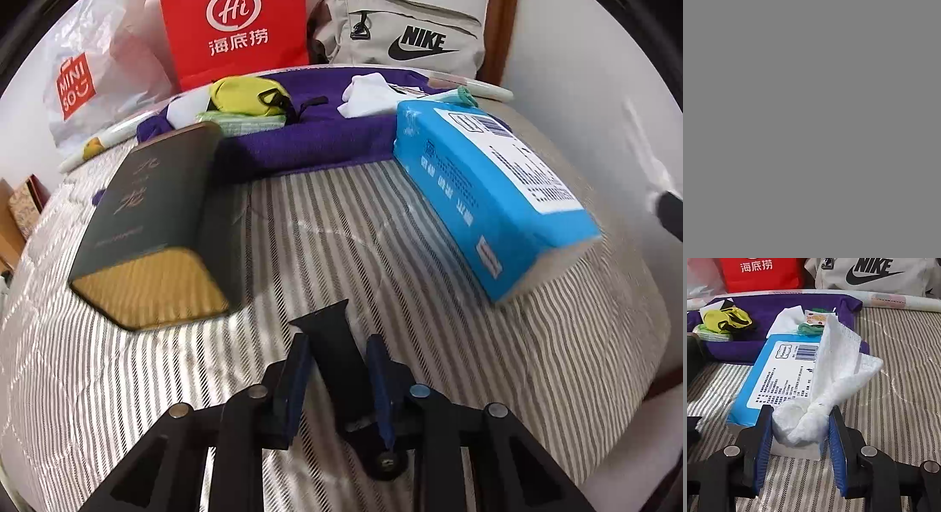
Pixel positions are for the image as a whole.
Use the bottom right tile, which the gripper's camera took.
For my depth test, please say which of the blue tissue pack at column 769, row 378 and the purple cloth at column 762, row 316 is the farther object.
purple cloth
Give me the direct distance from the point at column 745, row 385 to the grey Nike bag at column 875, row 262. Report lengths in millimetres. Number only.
412
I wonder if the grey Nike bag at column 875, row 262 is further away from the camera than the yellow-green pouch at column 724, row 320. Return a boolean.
True
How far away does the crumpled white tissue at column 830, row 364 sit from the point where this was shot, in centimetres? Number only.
13.7
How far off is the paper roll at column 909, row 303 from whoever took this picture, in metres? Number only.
0.431
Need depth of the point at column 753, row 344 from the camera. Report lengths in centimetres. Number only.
31.5
